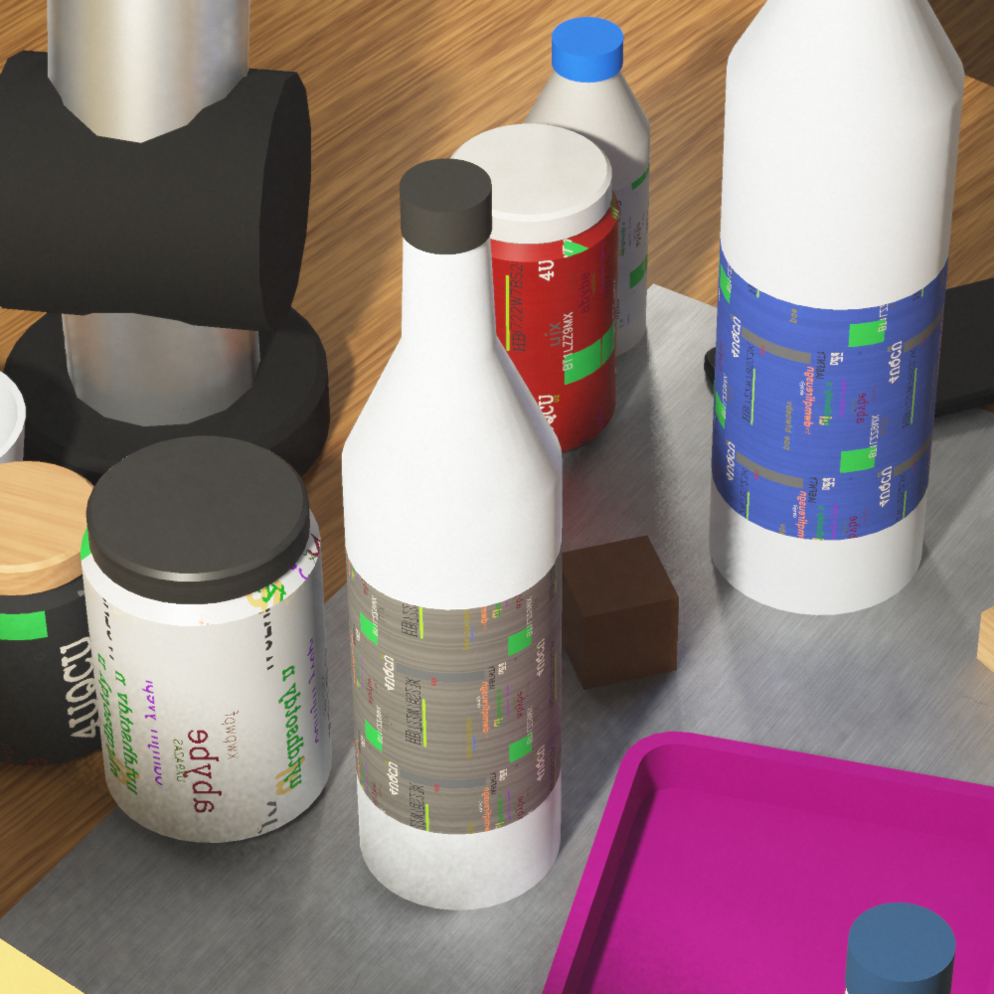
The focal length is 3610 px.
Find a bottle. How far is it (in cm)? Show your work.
Location: (454, 579)
Edge pixels: (345, 534), (561, 534)
Size in the image = 561 − 345 = 216 px
Physical size ≈ 7.5 cm
Distance = focal length × physical size / size in the image = 3610 × 7.5 / 216 = 125.3 cm
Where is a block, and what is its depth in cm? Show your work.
Location: (618, 612)
Edge pixels: (604, 543), (632, 679)
Size in the image = √((632 − 604)² + (679 − 543)²) = 139 px
Physical size ≈ 5.5 cm
Distance = focal length × physical size / size in the image = 3610 × 5.5 / 139 = 142.8 cm
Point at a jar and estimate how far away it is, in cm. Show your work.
Location: (208, 638)
Edge pixels: (194, 436), (216, 842)
Size in the image = √((216 − 194)² + (842 − 436)²) = 407 px
Physical size ≈ 15.3 cm
Distance = focal length × physical size / size in the image = 3610 × 15.3 / 407 = 135.7 cm
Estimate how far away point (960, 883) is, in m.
1.338
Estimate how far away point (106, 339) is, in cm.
147.2
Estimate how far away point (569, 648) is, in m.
1.433
